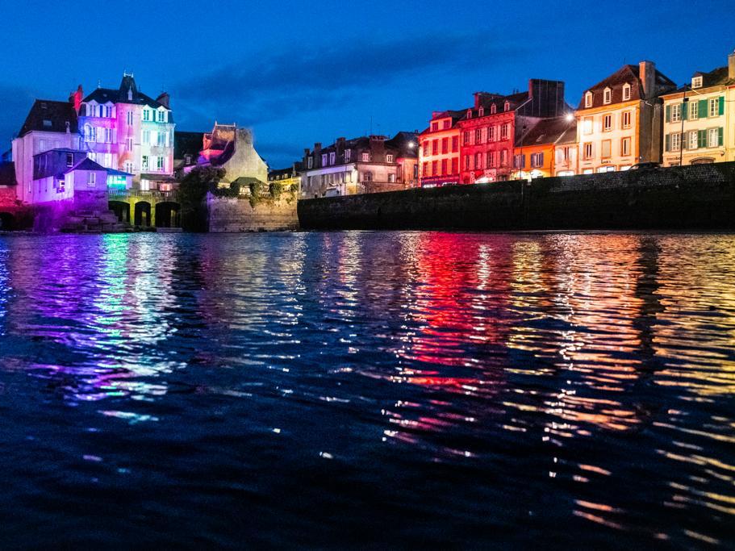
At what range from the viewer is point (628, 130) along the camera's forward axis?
74859mm

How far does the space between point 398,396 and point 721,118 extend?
68.8m

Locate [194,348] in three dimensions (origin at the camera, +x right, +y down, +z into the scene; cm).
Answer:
(-212, 90, 986)

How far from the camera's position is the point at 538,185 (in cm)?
6192

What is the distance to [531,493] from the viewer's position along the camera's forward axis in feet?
15.1

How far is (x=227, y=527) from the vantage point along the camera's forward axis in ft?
13.6

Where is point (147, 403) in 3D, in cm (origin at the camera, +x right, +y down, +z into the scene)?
(-189, 110, 693)

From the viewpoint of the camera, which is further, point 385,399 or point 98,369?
point 98,369

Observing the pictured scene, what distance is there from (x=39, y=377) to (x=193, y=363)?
1571 mm

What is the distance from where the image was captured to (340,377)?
801 centimetres

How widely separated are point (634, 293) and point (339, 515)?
12942 mm

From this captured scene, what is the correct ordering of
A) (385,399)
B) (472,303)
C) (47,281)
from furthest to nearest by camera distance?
(47,281), (472,303), (385,399)

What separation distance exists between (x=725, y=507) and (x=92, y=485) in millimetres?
3588

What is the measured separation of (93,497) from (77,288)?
14.8m

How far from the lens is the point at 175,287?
1885 centimetres

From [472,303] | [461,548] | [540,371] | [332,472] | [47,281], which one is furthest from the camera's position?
[47,281]

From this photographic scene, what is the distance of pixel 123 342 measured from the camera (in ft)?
34.3

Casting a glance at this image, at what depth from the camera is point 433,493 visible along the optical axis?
4602mm

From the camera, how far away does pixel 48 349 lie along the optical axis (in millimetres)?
9815

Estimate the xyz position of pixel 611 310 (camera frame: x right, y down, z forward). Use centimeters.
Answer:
(403, 59, 1332)

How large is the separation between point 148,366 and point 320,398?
2562 mm

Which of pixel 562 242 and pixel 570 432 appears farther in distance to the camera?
pixel 562 242

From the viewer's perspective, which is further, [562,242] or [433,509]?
[562,242]
